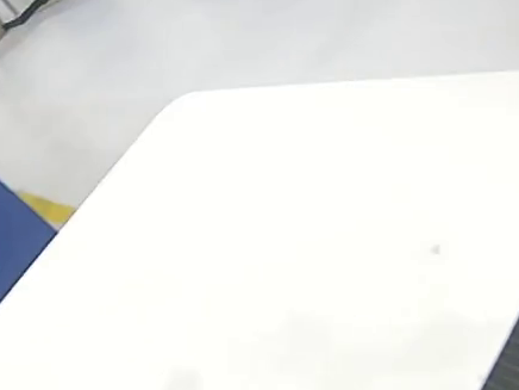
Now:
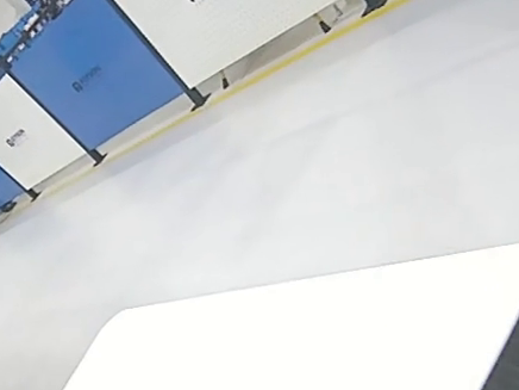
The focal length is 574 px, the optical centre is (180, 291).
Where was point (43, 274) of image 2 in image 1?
[97, 68]
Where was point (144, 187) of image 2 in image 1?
out of view
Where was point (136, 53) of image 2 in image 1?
out of view
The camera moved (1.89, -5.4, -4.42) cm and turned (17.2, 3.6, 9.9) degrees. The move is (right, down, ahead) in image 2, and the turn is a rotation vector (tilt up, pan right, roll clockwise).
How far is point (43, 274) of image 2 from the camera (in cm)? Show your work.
Match in image 1: (97, 68)
Lens distortion: small
Corrected for the turn = (97, 68) rotated by (-17.2, -3.6, -9.9) degrees = (45, 268)
Parallax in y = 268 - 274 = -6 px, too small to triangulate
Depth: about 364.2 cm
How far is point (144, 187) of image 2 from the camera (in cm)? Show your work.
Match in image 1: out of view, so can't triangulate
Depth: about 347.9 cm
